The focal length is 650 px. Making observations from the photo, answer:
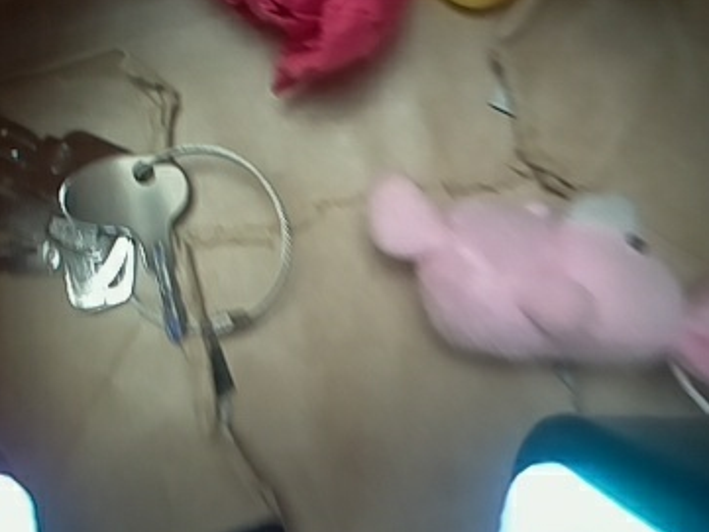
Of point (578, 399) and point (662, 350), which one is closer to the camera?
point (662, 350)

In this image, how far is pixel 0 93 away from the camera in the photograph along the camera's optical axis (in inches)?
6.57

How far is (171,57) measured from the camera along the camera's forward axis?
177 millimetres

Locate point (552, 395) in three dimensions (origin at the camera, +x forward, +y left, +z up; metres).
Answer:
(0.189, -0.055, -0.036)

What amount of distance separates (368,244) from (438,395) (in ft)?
0.151

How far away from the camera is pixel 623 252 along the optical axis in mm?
156

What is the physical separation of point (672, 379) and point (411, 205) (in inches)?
3.64

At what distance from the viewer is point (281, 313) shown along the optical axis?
17.9 centimetres

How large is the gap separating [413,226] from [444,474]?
7.1cm

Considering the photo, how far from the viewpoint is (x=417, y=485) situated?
18.1cm

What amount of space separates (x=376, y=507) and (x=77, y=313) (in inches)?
3.83

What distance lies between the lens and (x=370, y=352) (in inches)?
7.18

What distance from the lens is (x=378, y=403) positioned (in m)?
0.182

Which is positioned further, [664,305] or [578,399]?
[578,399]

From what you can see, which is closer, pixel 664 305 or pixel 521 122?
pixel 664 305

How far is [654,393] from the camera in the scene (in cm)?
19.1

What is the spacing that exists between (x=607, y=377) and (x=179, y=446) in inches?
4.71

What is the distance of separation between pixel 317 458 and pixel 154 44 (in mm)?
124

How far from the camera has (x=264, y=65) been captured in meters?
0.181

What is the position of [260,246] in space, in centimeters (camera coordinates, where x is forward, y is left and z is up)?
(17.9, 2.6, 0.5)

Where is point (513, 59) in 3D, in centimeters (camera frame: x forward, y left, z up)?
(18.5, -4.4, 5.7)
